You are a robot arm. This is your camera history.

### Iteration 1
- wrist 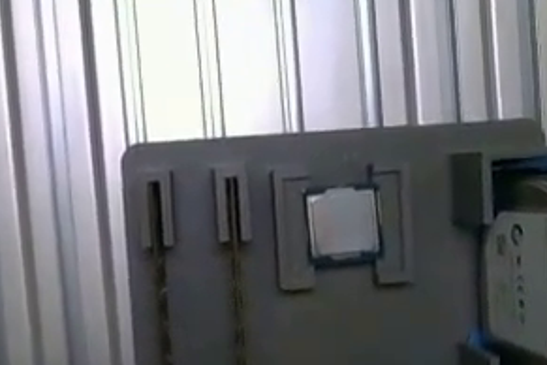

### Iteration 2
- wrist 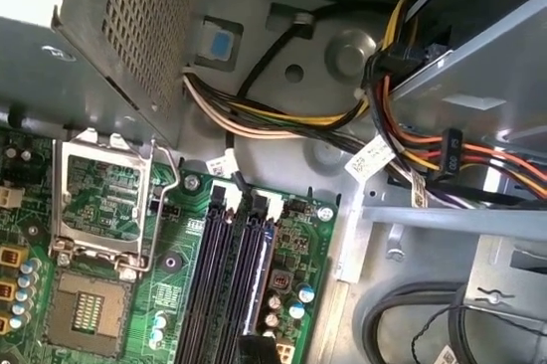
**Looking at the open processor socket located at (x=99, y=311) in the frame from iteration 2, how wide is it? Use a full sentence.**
The real-world width of the open processor socket located at (x=99, y=311) in the frame from iteration 2 is close to 4.1 cm.

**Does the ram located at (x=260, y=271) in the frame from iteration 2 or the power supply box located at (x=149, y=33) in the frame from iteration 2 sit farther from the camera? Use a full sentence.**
When the ram located at (x=260, y=271) in the frame from iteration 2 and the power supply box located at (x=149, y=33) in the frame from iteration 2 are compared by camera distance, the farther is the ram.

